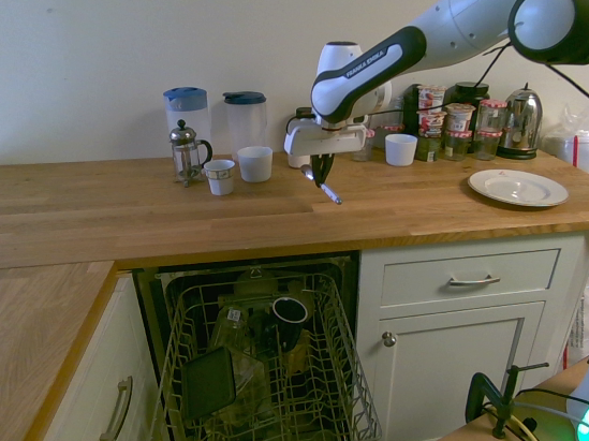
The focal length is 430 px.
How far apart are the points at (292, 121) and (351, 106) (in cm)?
19.3
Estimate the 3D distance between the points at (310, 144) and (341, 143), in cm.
8.1
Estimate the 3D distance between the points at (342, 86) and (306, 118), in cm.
19.4
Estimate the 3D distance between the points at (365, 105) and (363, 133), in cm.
19.1
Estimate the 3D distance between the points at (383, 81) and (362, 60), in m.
0.053
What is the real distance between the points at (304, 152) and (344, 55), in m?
0.234
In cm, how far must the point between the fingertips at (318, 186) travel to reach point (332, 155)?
9.3
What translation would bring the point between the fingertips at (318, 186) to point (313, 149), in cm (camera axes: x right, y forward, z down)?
-1.2, -8.7, -8.1
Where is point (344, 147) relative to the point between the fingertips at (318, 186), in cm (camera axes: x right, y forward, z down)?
6.3, -5.4, -9.0
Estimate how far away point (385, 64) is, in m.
0.716
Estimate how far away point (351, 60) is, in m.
0.872
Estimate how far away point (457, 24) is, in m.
0.653
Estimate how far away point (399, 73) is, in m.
0.719
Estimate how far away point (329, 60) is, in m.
0.884
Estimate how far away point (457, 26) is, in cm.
65.5
